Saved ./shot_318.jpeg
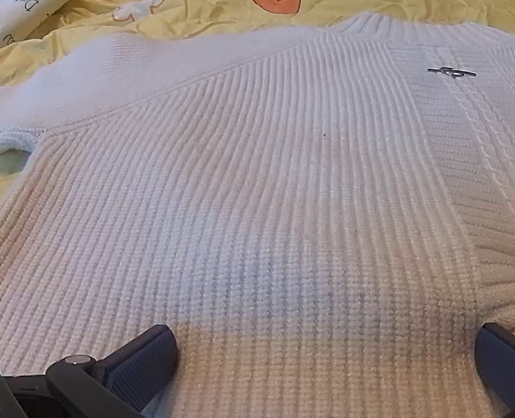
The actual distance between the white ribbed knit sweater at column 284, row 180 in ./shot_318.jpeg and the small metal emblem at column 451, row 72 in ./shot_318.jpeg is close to 0.192 m.
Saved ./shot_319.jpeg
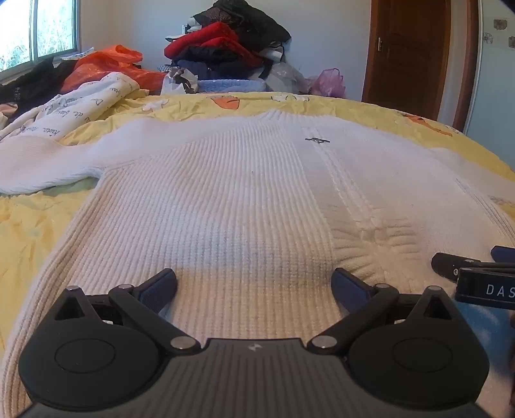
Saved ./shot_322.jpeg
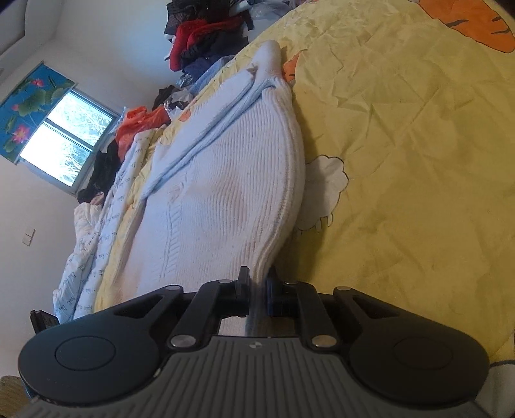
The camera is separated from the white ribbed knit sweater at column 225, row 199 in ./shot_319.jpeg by 0.198 m.
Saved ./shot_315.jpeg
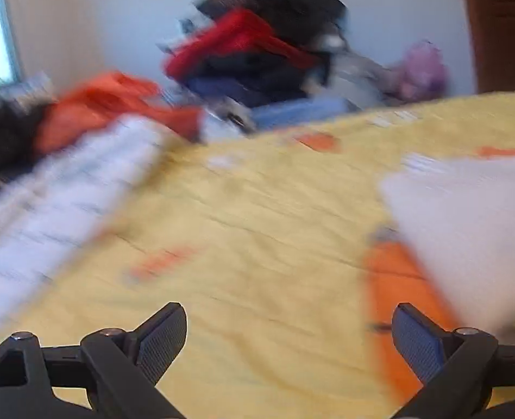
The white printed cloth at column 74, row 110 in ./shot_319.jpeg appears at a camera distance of 0.358 m.
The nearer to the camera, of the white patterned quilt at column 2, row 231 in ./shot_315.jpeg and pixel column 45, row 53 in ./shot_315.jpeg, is the white patterned quilt at column 2, row 231 in ./shot_315.jpeg.
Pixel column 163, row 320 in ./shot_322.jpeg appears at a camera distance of 0.068 m.
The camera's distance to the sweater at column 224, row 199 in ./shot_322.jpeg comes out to 0.250 m.
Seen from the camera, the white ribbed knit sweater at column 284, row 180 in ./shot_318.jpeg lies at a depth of 0.205 m.
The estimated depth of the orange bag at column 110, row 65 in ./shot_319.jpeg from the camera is 0.638 m.
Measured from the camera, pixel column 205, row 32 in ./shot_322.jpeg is 1.340 m away.
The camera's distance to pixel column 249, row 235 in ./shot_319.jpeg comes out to 0.164 m.
